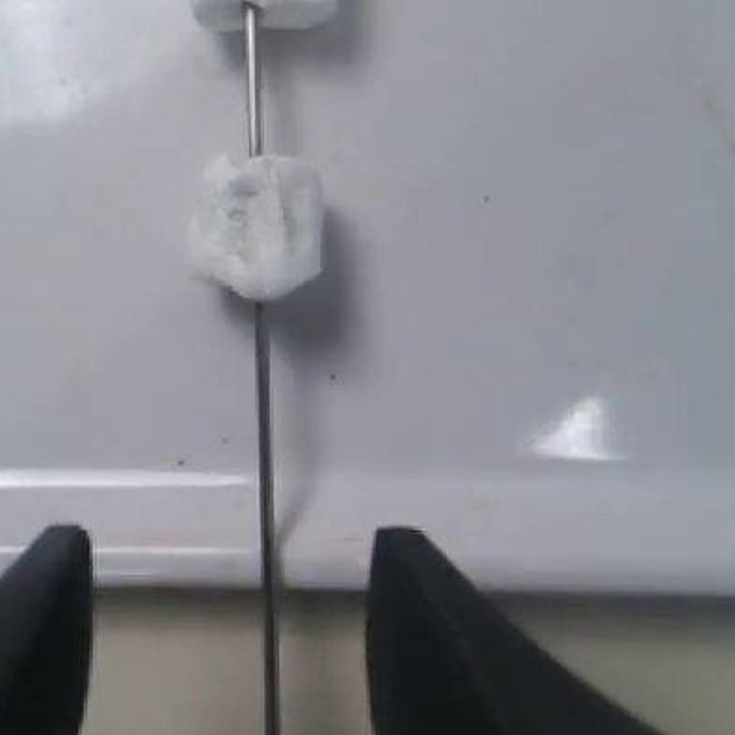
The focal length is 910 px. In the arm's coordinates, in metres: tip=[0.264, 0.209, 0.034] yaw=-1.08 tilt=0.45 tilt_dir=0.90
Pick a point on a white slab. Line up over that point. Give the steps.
White slab: at (557, 360)
Going straight down, the gripper lands at: (273, 545)
Gap right in the image ≈ 0.048 m
Gap up in the image ≈ 0.033 m
Image right, in the arm's axes = (cos(yaw), sin(yaw)) = (cos(-1.08), sin(-1.08)) = (0.471, -0.882)
Image up, in the arm's axes = (-sin(yaw), cos(yaw)) = (0.882, 0.471)
Move = gap right · image right + gap up · image up = 0.048 · (0.471, -0.882) + 0.033 · (0.882, 0.471) = (0.052, -0.027) m
New position = tip + move = (0.264, 0.209) + (0.052, -0.027) = (0.316, 0.182) m
Distance to move = √(0.052² + (-0.027)²) = 0.059 m
Lined up to begin with (within 0.02 m)? 0.059 ≥ 0.02, so no
